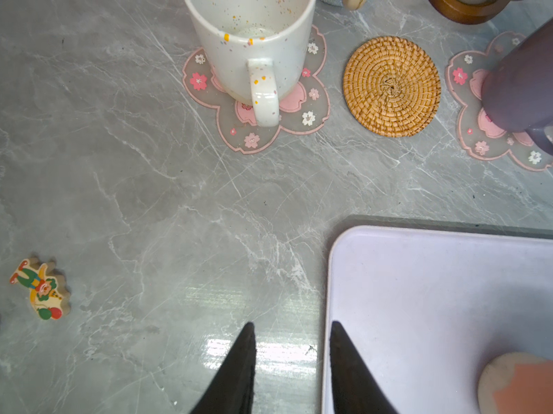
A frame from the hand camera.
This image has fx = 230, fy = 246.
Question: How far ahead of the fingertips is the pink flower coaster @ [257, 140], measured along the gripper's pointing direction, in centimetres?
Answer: 17.6 cm.

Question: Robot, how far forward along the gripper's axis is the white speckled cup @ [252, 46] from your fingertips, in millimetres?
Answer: 114 mm.

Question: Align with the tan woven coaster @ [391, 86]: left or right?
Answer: Right.

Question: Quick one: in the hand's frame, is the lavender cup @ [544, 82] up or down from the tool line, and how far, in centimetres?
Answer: 8.5 cm up.

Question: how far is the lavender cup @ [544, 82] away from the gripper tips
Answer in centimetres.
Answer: 28.6 cm.

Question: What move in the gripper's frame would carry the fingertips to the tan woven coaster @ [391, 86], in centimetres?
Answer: 10.6 cm to the right; 8.0 cm up; 21.6 cm forward.

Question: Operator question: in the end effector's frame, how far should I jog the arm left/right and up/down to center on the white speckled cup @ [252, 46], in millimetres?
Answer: 26 mm to the left; 105 mm up.

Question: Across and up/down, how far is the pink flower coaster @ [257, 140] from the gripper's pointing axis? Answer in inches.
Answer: 1.5 in to the left; 1.4 in up.

